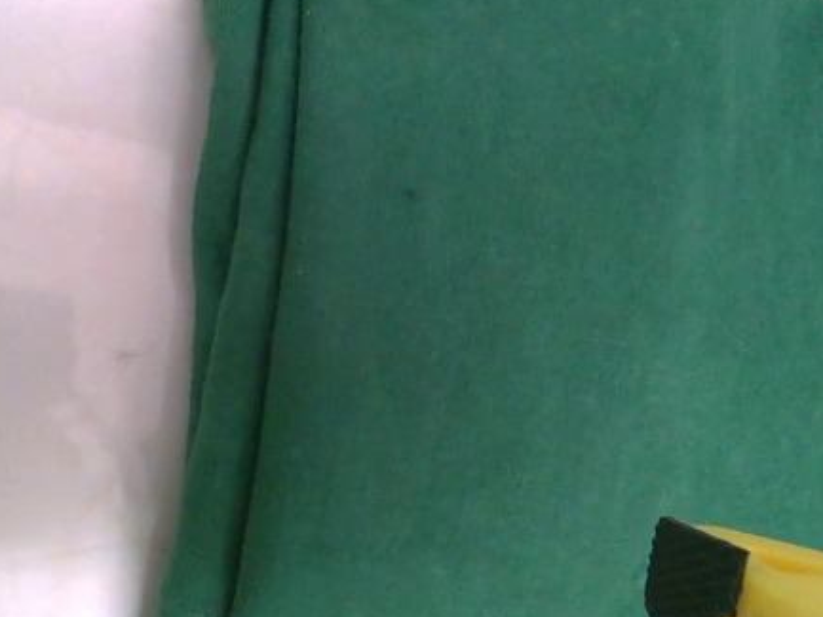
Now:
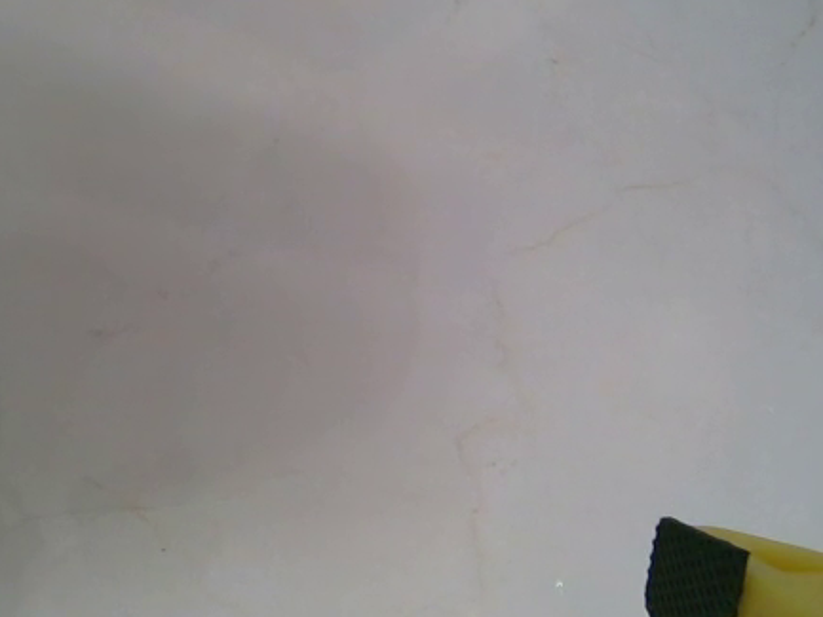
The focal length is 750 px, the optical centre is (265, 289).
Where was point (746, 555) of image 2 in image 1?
on the gripper
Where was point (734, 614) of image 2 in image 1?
on the gripper
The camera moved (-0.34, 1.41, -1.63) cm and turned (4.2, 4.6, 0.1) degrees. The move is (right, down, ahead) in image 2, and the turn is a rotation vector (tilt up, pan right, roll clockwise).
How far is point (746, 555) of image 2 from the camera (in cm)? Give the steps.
In image 1: it moves with the camera, so can't triangulate
Estimated depth ~ 7.8 cm
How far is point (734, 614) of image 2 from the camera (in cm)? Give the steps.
In image 1: it moves with the camera, so can't triangulate
Estimated depth ~ 7.7 cm
